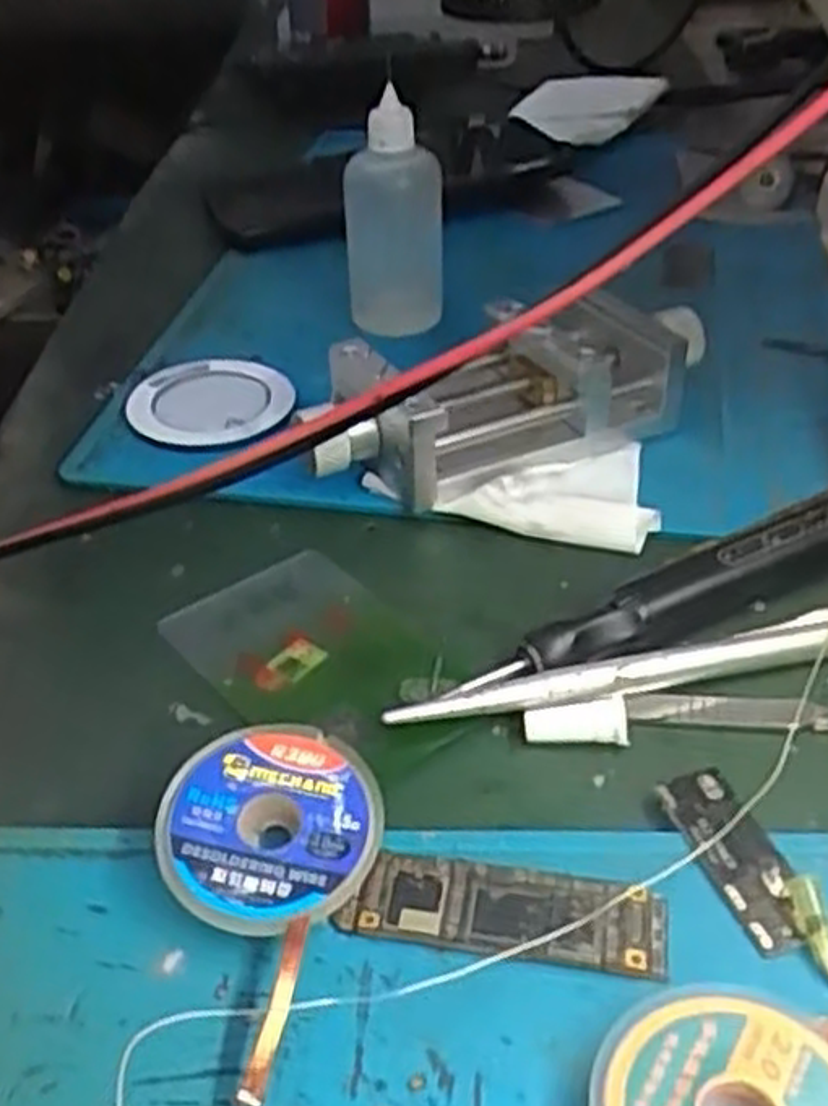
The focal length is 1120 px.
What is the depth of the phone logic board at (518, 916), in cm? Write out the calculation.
Edge pixels: (333, 914), (667, 964)
Real size ≈ 6.7 cm
Size in the image = √((667 − 333)² + (964 − 914)²) = 338 px
Distance from the camera = focal length × real size ÷ size in the image = 1120 × 6.7 ÷ 338 = 22.2 cm
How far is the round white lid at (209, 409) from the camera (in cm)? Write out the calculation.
Edge pixels: (124, 403), (294, 403)
Real size ≈ 5.9 cm
Size in the image = 294 − 124 = 170 px
Distance from the camera = focal length × real size ÷ size in the image = 1120 × 5.9 ÷ 170 = 38.9 cm
